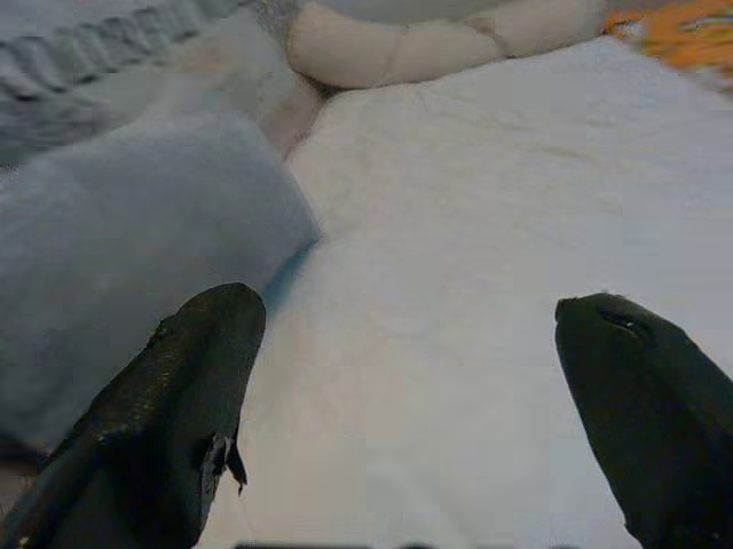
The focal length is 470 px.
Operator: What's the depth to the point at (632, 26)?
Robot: ~102.1cm
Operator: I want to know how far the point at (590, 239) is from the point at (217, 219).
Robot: ~37.5cm
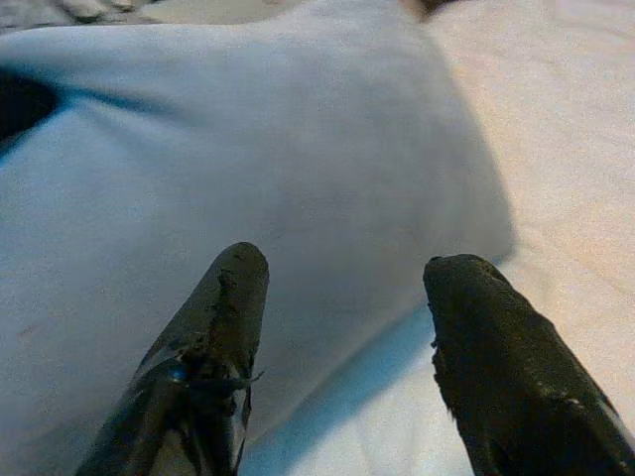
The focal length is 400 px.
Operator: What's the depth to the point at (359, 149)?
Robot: ~20.7cm
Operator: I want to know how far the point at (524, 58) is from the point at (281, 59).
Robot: ~53.1cm
